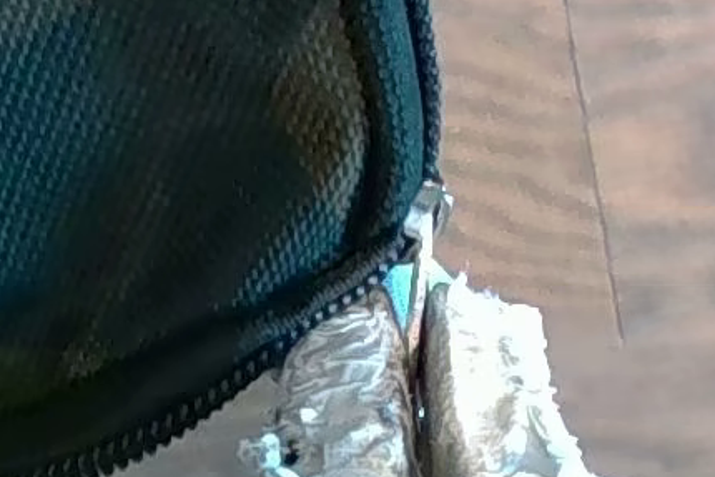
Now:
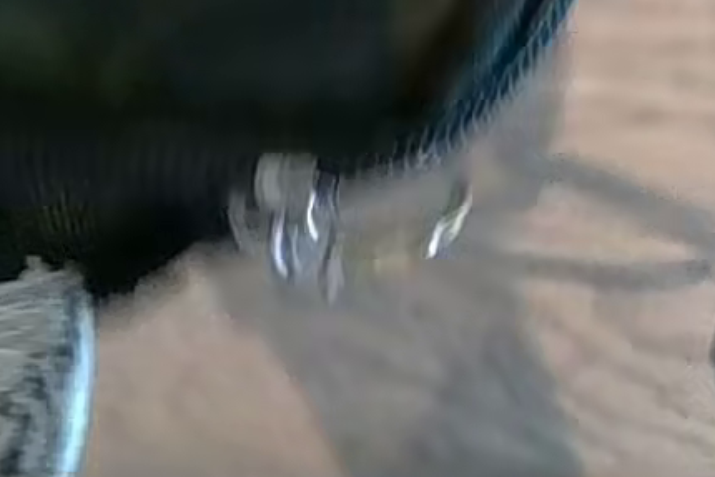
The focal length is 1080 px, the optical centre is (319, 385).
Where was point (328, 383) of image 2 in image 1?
out of view
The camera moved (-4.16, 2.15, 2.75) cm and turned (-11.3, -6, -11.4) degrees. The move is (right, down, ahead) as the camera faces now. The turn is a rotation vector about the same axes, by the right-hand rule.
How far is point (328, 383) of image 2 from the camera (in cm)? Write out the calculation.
In image 1: out of view, so can't triangulate
Depth ≈ 34.4 cm
